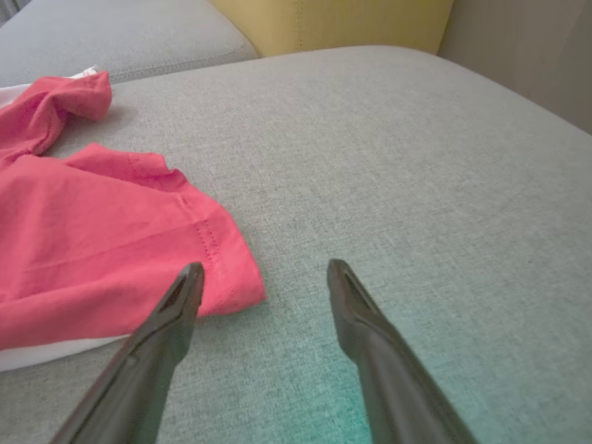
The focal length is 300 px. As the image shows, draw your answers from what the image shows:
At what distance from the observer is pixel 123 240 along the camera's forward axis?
0.13m

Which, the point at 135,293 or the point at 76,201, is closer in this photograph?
the point at 135,293

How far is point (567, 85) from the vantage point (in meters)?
0.49

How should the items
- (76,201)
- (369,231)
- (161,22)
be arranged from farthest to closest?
(161,22) > (369,231) > (76,201)

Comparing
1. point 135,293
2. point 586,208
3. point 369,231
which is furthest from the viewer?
point 586,208

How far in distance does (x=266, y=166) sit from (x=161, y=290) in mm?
110

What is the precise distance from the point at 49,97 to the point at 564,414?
0.33 metres

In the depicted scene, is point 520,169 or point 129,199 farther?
point 520,169

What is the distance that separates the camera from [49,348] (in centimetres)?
10.6

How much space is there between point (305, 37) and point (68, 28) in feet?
1.41

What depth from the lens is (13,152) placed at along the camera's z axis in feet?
0.57

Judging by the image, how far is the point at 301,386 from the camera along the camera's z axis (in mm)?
112

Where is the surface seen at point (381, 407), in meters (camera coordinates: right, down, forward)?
(0.019, 0.041, 0.067)

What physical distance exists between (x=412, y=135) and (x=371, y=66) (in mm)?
142

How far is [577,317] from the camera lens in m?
0.14

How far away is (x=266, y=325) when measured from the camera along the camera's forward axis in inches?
4.98

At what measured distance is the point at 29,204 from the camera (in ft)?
0.41

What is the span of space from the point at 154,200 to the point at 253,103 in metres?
0.15

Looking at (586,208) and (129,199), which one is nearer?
(129,199)

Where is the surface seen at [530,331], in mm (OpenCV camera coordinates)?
(99, 47, 135)

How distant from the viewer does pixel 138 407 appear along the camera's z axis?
0.180 feet

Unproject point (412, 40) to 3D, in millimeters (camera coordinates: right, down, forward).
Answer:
(193, -304, 555)

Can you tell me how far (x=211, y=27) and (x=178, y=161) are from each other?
1.573 ft
